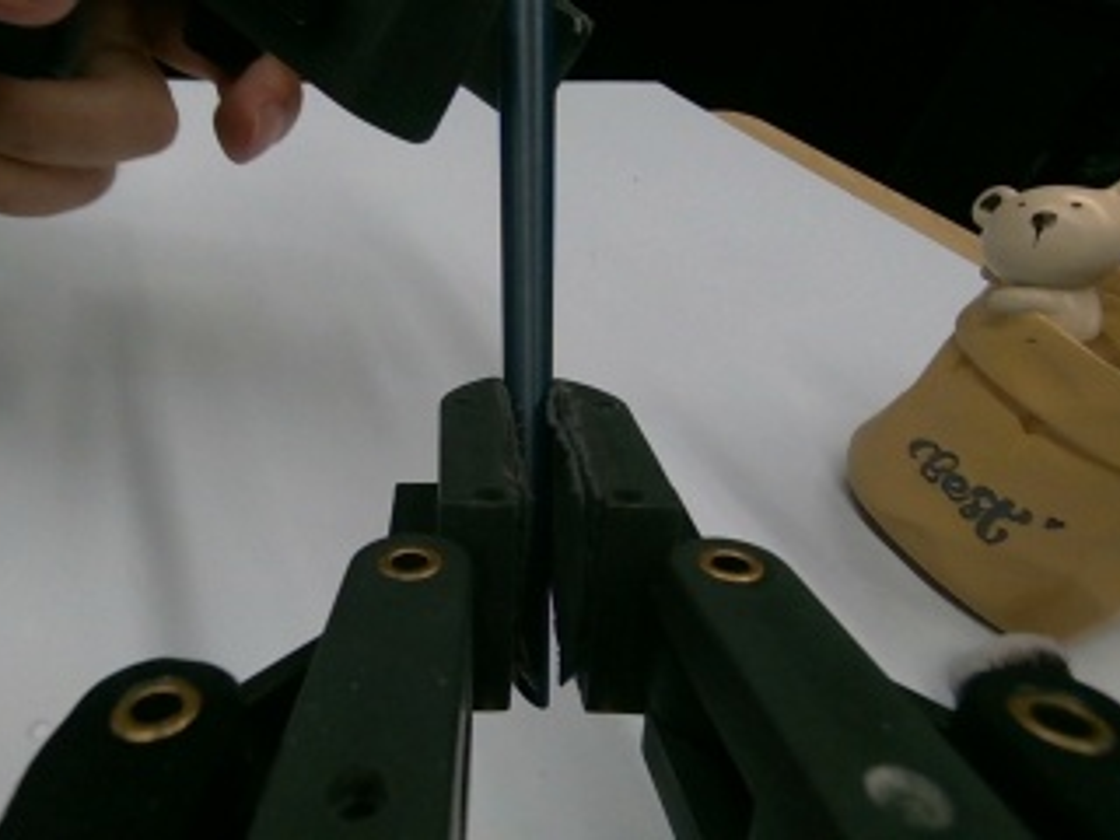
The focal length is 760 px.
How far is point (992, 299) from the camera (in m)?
0.183
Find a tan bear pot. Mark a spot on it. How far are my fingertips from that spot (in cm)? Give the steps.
Where the fingertips would meet: pixel (520, 464), depth ≈ 11.2 cm
Tan bear pot: pixel (1027, 463), depth ≈ 17.9 cm
Ahead = object depth − fingertip depth = 17.9 − 11.2 = 6.7 cm
Right of the fingertips ≈ 12.6 cm
Down from the fingertips ≈ 0.4 cm
Total distance = √(ahead² + right² + down²) = √(6.7² + 12.6² + 0.4²) = 14.3 cm
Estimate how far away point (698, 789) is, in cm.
6.6
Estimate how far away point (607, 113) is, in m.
0.510
